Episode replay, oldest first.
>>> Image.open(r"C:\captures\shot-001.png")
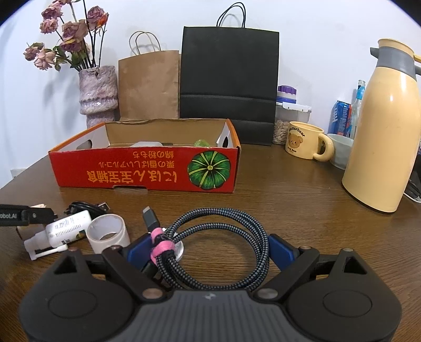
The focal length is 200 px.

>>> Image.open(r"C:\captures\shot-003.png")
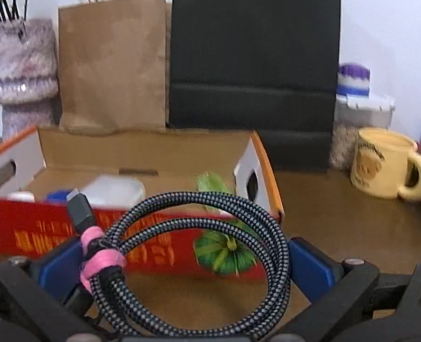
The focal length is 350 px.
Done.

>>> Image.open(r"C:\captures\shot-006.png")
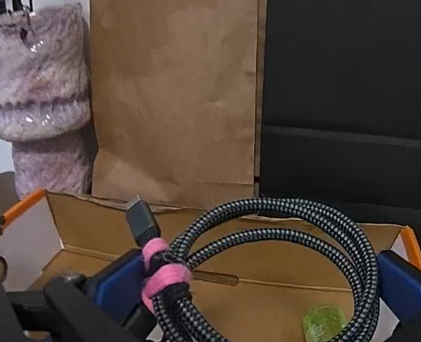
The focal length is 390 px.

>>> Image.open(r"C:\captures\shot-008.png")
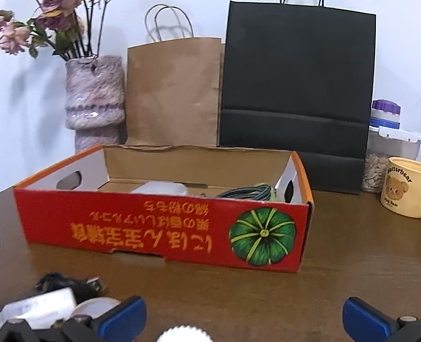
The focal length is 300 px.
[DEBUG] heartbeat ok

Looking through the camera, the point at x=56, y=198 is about 287 mm away.
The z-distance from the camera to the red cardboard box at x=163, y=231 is 275 mm.
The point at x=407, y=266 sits 263 mm from the camera.
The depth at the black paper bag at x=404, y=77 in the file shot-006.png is 279 mm.
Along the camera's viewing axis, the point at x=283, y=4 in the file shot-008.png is 451 mm out.
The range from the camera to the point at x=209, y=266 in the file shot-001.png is 176 mm.
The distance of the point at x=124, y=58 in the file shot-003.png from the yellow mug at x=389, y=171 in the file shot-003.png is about 446 mm.
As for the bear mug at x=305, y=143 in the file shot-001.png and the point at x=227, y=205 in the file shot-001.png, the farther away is the bear mug at x=305, y=143 in the file shot-001.png.
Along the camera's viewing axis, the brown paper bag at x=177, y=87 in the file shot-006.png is 390 mm out.
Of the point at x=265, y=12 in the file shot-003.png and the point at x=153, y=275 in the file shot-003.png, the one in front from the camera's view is the point at x=153, y=275 in the file shot-003.png.
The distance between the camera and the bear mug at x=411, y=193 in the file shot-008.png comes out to 384 mm.
